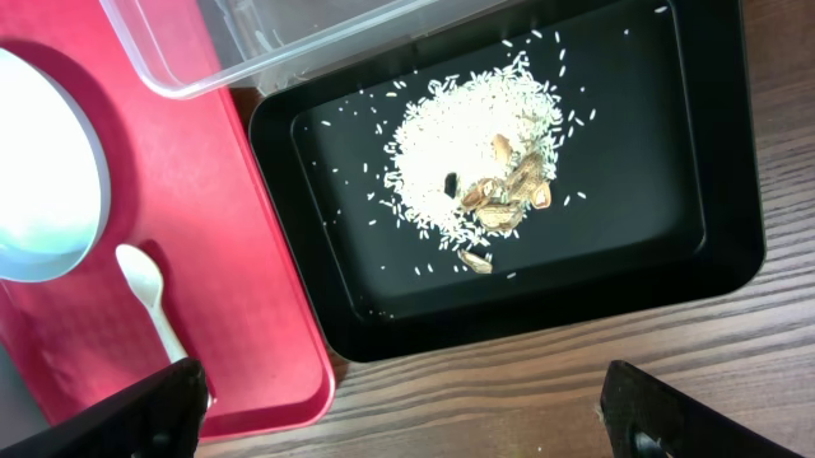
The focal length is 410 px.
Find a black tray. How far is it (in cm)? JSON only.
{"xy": [652, 246], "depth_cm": 27.1}
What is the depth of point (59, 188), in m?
0.328
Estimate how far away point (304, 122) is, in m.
0.284
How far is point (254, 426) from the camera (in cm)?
35.4
